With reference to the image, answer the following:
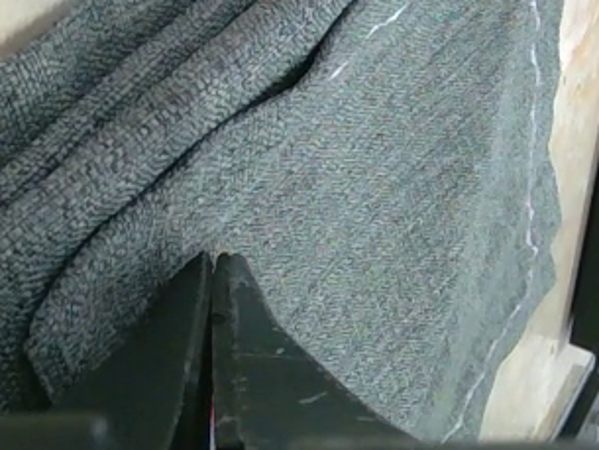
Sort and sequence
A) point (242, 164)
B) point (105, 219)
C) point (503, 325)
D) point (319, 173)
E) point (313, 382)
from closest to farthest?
point (313, 382) < point (105, 219) < point (242, 164) < point (319, 173) < point (503, 325)

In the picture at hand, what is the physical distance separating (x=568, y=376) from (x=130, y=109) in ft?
1.59

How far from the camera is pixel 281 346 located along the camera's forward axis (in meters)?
0.10

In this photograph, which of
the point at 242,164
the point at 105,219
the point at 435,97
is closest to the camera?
the point at 105,219

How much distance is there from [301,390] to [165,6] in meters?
0.07

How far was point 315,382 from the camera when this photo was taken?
0.300 ft

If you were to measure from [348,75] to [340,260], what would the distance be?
0.04 metres

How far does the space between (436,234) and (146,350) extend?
150mm

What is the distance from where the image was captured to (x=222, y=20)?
13.3cm

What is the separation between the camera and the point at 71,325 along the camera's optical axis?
11.6cm

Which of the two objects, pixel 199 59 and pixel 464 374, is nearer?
pixel 199 59

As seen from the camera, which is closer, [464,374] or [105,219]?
[105,219]

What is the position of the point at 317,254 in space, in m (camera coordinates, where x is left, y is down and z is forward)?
(-0.003, 0.006, 0.183)

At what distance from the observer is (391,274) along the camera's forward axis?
21.9 cm

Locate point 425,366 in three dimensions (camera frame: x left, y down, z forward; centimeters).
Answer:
(-3.5, 4.0, 25.4)

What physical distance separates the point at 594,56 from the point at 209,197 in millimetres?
306

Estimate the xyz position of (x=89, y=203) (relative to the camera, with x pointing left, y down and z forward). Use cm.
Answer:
(2.9, -0.3, 11.4)

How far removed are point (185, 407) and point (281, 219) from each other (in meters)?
0.08

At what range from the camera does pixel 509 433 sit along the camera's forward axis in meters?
0.44

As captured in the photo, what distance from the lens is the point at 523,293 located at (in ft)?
1.20

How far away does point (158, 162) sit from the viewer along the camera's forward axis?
4.86 inches

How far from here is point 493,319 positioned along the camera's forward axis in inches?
13.26

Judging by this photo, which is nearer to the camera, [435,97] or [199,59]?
[199,59]
